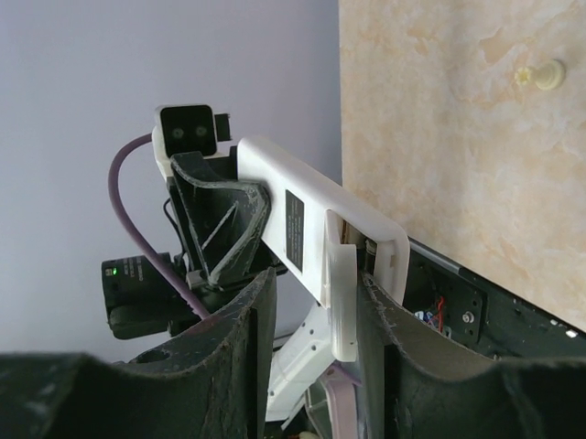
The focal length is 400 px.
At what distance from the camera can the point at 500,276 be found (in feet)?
1.344

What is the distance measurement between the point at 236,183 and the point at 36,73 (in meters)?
0.502

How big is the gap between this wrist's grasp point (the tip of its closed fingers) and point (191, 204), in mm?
146

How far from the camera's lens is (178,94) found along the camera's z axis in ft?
2.082

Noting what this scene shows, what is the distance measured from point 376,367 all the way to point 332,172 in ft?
2.289

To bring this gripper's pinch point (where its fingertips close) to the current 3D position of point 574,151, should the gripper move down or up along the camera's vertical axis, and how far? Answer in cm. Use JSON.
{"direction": "up", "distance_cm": 7.9}

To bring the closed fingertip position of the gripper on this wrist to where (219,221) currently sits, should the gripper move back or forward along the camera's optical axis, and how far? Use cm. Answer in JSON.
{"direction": "forward", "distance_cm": 10.6}

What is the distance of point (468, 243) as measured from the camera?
1.467ft

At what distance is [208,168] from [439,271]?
34.3 centimetres

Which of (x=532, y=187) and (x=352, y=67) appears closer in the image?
(x=532, y=187)

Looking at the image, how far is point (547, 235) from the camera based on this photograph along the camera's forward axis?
0.348 meters

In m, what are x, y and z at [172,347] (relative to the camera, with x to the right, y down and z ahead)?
(-0.023, 0.025, 0.079)

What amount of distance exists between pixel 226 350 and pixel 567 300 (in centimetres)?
37.5

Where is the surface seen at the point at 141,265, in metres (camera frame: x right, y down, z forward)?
(-0.119, 0.037, 0.324)

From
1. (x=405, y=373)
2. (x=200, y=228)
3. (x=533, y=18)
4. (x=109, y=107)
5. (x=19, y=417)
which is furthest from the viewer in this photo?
(x=109, y=107)

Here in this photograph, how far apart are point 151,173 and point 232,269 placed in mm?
473

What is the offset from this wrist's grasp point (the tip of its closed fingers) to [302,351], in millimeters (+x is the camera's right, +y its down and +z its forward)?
(4, 143, 342)

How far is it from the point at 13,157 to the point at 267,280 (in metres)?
0.605

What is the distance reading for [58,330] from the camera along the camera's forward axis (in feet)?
2.222

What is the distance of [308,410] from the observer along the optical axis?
97.8 cm

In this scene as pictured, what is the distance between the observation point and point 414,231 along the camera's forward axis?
543 mm

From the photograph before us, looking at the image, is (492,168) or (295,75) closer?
(492,168)

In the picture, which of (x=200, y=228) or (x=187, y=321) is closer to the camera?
(x=200, y=228)

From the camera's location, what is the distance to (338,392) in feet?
2.659

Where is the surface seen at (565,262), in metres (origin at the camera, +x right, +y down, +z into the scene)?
(0.246, 0.039, 0.336)

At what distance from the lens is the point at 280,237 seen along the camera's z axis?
0.659 feet

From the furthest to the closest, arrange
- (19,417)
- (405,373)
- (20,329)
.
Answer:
(20,329), (405,373), (19,417)
